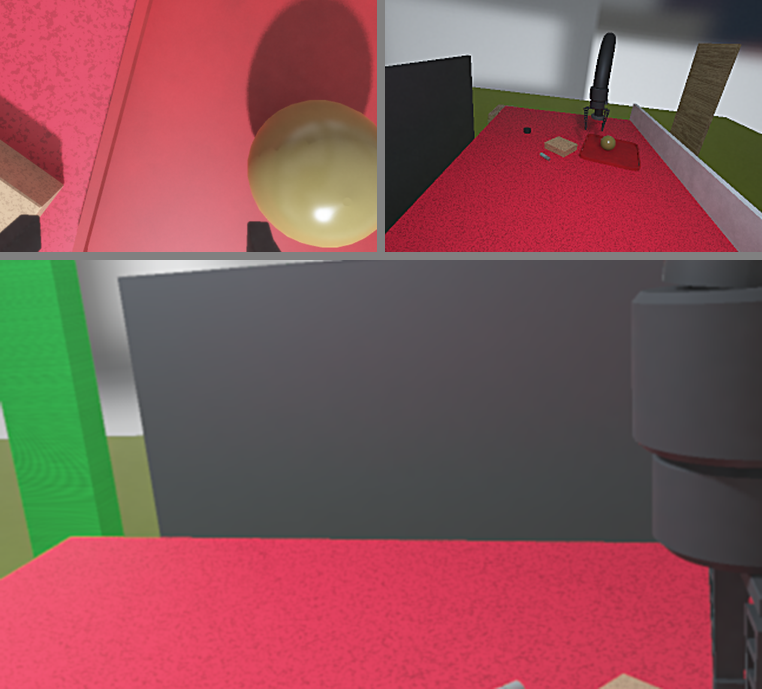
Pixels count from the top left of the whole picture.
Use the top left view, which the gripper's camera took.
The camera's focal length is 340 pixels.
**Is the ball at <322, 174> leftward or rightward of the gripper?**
right

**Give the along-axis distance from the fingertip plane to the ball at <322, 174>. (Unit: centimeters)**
2.7 cm

